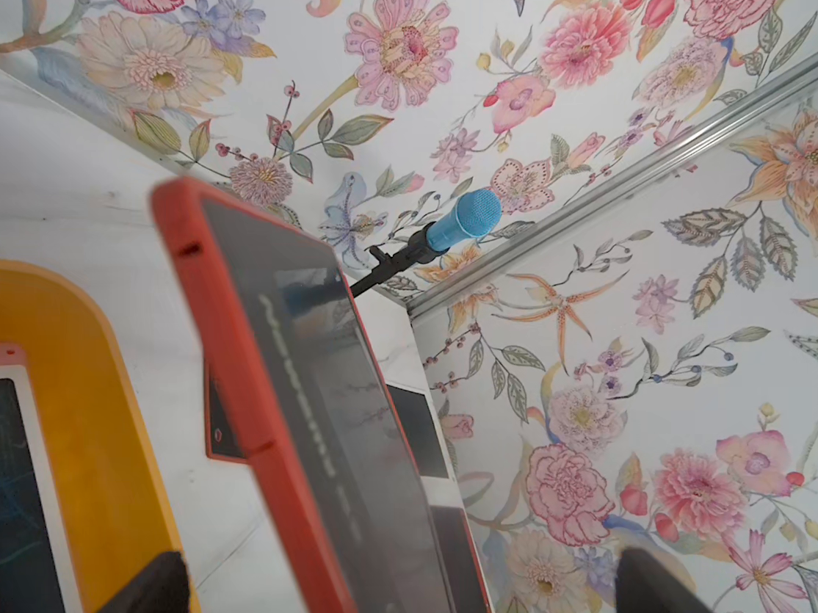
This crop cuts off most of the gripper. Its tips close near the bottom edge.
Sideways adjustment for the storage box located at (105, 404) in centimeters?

19.3cm left, more or less.

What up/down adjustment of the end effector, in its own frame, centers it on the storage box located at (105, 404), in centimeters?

Move the gripper 11.1cm down.

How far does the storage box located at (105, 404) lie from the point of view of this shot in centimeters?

It's roughly 31.7cm from the lens.

